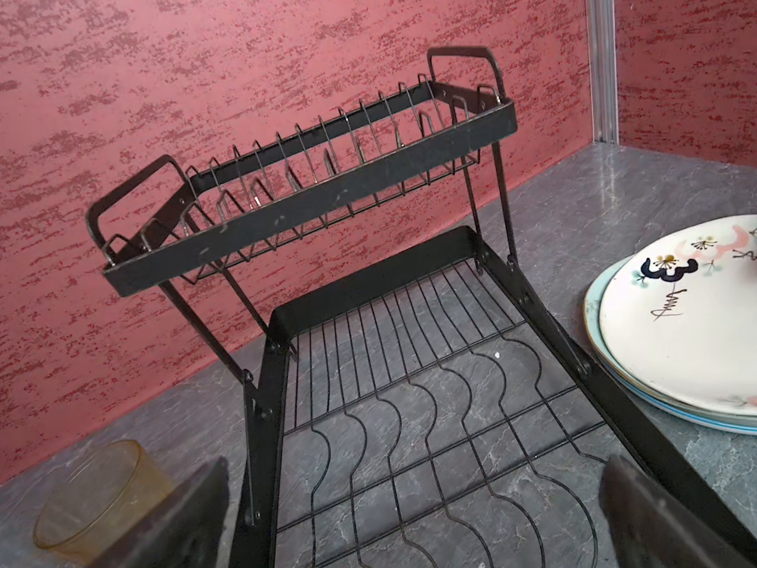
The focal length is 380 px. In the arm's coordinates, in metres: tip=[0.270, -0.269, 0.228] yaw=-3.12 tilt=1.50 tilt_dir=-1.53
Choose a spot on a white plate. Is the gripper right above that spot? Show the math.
White plate: pixel (742, 334)
Spot straight below the gripper: below the picture
Offset right in the picture ≈ 0.236 m
Offset up in the picture ≈ 0.186 m
Picture right, in the arm's axes = (cos(yaw), sin(yaw)) = (cos(-3.12), sin(-3.12)) = (-1.000, -0.022)
Picture up, in the arm's axes = (-sin(yaw), cos(yaw)) = (0.022, -1.000)
Move = offset right × picture right + offset up × picture up = 0.236 × (-1.000, -0.022) + 0.186 × (0.022, -1.000) = (-0.232, -0.191) m
Target = tip + move = (0.270, -0.269) + (-0.232, -0.191) = (0.038, -0.460) m
Length of the move = √((-0.232)² + (-0.191)²) = 0.301 m
Lined up (within 0.02 m)? 0.301 ≥ 0.02, so no
